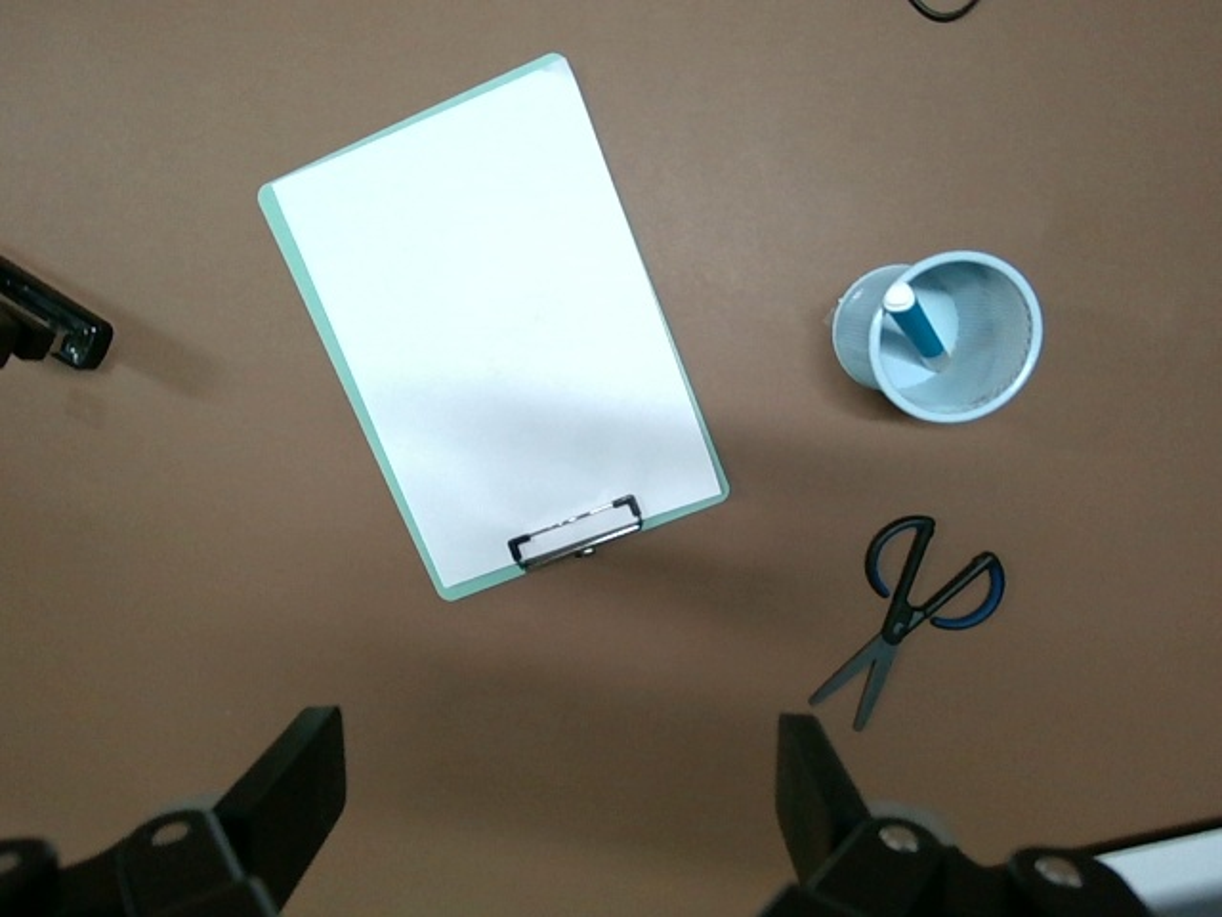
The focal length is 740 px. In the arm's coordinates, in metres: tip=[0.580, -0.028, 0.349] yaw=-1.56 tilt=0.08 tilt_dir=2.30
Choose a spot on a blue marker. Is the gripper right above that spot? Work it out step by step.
Blue marker: at (902, 304)
Going straight down, the gripper lands at: (625, 463)
Error right in the image: about 0.144 m
Error up in the image: about 0.099 m
Image right, in the arm's axes = (cos(yaw), sin(yaw)) = (cos(-1.56), sin(-1.56)) = (0.011, -1.000)
Image up, in the arm's axes = (-sin(yaw), cos(yaw)) = (1.000, 0.011)
Move = error right * image right + error up * image up = 0.144 * (0.011, -1.000) + 0.099 * (1.000, 0.011) = (0.101, -0.143) m
New position = tip + move = (0.580, -0.028) + (0.101, -0.143) = (0.681, -0.171) m
Length of the move = sqrt(0.101^2 + (-0.143)^2) = 0.175 m
Lined up (within 0.02 m)? 0.175 >= 0.02, so no
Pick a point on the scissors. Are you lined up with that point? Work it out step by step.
Scissors: at (905, 616)
Going straight down, the gripper lands at: (625, 463)
Error right in the image: about 0.195 m
Error up in the image: about -0.109 m
Image right, in the arm's axes = (cos(yaw), sin(yaw)) = (cos(-1.56), sin(-1.56)) = (0.011, -1.000)
Image up, in the arm's axes = (-sin(yaw), cos(yaw)) = (1.000, 0.011)
Move = error right * image right + error up * image up = 0.195 * (0.011, -1.000) + (-0.109) * (1.000, 0.011) = (-0.107, -0.196) m
New position = tip + move = (0.580, -0.028) + (-0.107, -0.196) = (0.473, -0.224) m
Length of the move = sqrt((-0.107)^2 + (-0.196)^2) = 0.223 m
Lined up (within 0.02 m)? 0.223 >= 0.02, so no
